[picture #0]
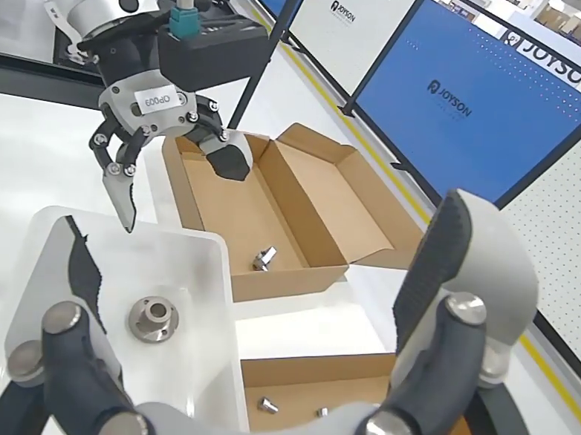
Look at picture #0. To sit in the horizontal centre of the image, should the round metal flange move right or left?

Right.

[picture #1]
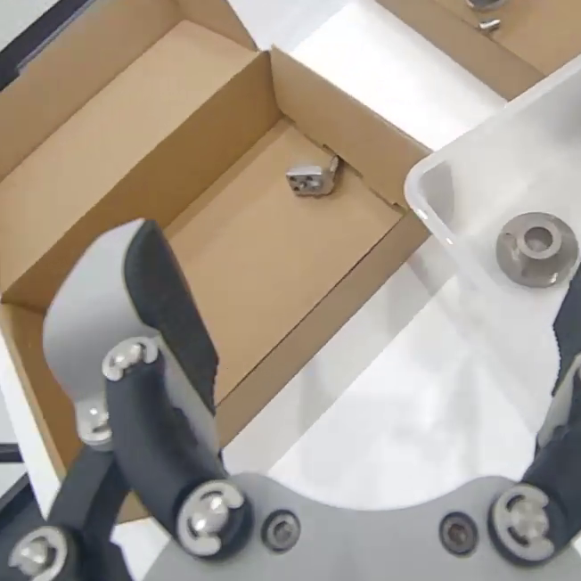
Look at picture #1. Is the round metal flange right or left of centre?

Right.

